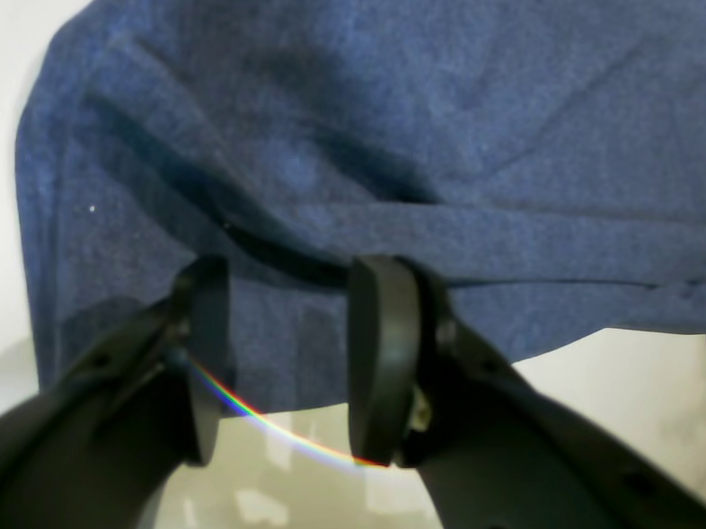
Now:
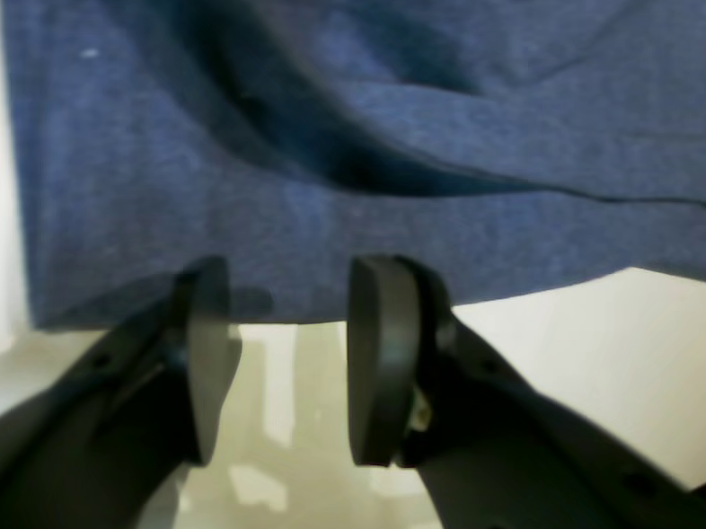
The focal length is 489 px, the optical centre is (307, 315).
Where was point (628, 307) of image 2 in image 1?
[600, 366]
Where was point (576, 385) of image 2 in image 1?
hidden
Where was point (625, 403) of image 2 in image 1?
hidden
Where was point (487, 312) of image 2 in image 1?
hidden
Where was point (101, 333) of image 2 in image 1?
hidden
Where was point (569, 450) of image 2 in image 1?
on the gripper
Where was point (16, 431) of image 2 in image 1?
on the gripper
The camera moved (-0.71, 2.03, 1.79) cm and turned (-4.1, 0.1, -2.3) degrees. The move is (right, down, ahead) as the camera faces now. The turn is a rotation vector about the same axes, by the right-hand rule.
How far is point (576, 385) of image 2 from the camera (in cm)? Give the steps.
Same point in image 1: hidden, so can't triangulate
Depth by eye ≈ 24.6 cm
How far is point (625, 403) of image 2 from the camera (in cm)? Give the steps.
Same point in image 1: hidden, so can't triangulate
Depth by eye ≈ 27.1 cm
